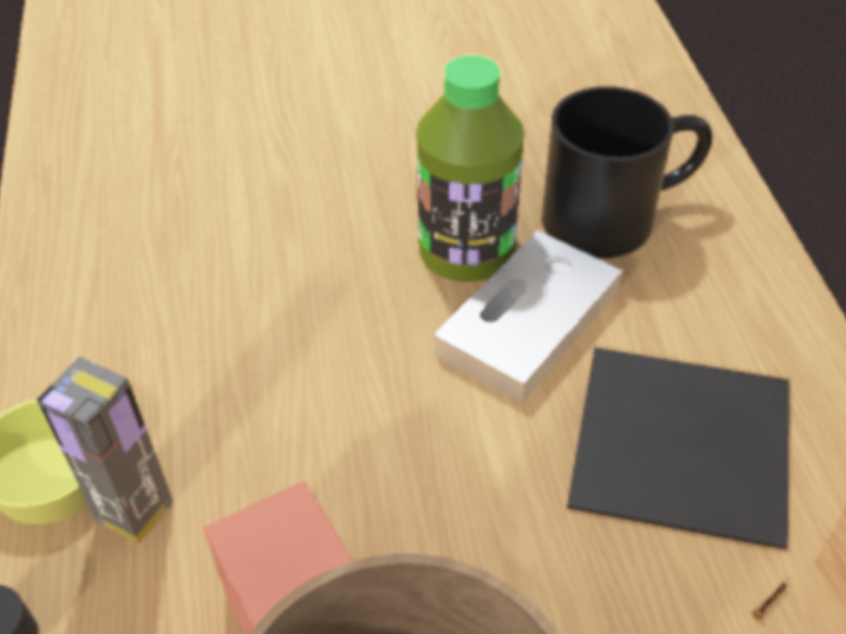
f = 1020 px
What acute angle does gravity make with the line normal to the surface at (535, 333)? 0°
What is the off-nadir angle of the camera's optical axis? 43°
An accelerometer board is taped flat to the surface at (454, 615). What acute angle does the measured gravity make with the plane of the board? 2°
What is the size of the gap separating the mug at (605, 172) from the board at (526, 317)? 1.3 cm
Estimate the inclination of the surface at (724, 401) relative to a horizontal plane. 0°
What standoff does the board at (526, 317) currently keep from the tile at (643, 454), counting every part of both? 1.2 cm
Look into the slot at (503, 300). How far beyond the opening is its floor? 1.7 cm
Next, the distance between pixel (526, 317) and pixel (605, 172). 9.4 cm
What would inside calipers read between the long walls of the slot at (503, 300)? 1.3 cm
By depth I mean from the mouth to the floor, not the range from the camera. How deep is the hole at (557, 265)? 0.4 cm
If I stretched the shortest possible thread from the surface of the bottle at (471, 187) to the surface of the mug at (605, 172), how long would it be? 2.2 cm
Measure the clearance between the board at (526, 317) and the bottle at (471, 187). 0.6 cm
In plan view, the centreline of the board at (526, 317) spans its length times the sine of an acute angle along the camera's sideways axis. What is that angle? 37°
